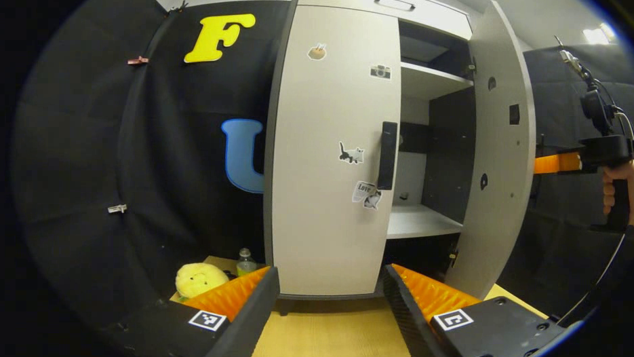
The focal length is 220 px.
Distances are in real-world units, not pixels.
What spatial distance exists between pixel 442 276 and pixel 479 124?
1.722 ft

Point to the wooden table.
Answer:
(330,355)

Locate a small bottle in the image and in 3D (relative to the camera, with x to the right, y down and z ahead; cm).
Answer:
(245, 261), at (-22.0, 28.7, 59.1)

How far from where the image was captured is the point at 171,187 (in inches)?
30.42

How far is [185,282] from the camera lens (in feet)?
1.63

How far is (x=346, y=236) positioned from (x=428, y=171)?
464mm

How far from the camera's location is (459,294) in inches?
3.40

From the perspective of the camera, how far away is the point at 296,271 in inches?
18.68

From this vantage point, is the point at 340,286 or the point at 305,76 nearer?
the point at 305,76

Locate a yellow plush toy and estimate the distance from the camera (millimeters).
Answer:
[200, 279], 528 millimeters

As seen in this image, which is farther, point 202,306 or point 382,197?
point 382,197

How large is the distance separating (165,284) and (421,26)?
5.212ft

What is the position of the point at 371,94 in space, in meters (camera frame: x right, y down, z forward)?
(0.111, -0.198, 0.407)

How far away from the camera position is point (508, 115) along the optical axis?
1.028 feet

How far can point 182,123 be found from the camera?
72.6cm

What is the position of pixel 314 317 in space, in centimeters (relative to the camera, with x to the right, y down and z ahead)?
(-1.4, 49.3, 55.0)

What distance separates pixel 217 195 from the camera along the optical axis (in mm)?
802

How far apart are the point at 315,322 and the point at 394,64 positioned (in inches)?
32.10

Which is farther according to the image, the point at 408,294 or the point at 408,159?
the point at 408,159

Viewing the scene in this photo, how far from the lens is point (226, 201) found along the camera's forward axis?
2.654 ft
